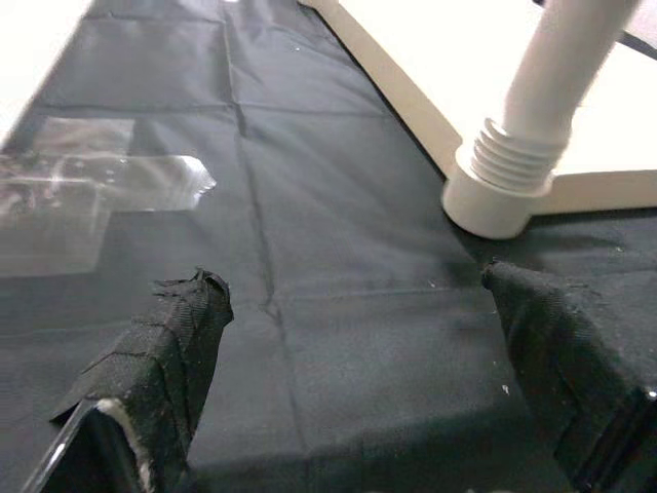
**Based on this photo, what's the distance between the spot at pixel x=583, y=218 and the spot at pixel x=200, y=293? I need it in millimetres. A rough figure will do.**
235 millimeters

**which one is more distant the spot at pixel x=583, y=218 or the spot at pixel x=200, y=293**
The spot at pixel x=583, y=218

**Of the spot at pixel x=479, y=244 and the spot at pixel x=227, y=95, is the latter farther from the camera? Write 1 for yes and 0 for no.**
1

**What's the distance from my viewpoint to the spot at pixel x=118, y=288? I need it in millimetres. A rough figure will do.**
157 millimeters

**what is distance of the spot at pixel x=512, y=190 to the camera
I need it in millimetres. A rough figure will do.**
199 millimeters

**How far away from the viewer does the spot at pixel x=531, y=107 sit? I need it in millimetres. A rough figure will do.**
176 millimeters

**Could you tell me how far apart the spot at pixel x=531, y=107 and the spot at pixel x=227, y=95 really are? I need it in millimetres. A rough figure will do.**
189 millimeters

